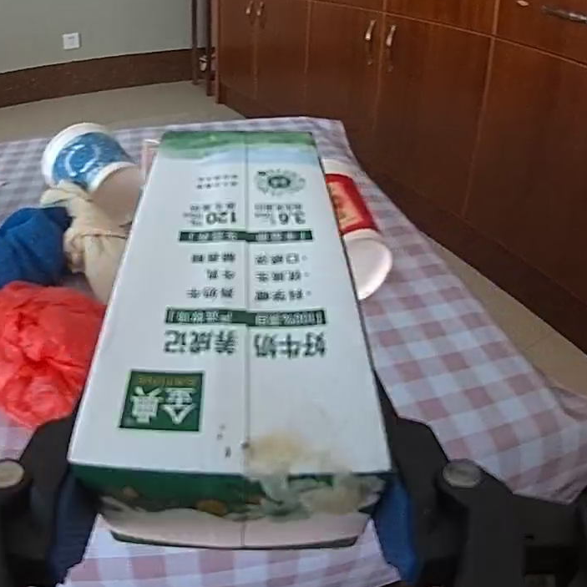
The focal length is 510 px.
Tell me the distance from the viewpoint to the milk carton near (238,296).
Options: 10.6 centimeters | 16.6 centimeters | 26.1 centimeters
10.6 centimeters
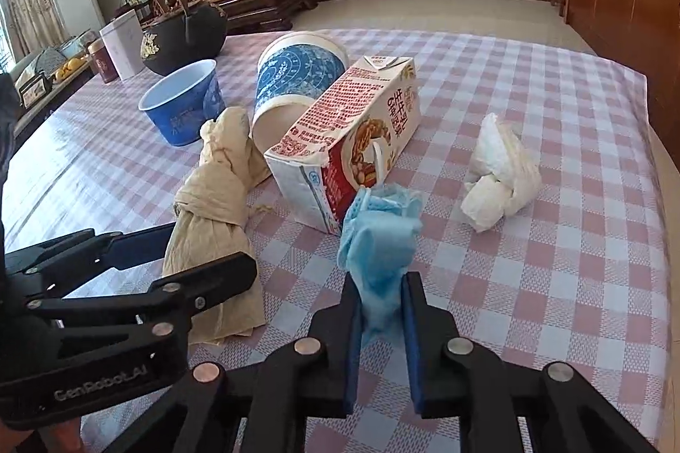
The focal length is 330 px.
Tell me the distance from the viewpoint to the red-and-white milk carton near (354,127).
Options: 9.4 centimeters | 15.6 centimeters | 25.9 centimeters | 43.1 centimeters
15.6 centimeters
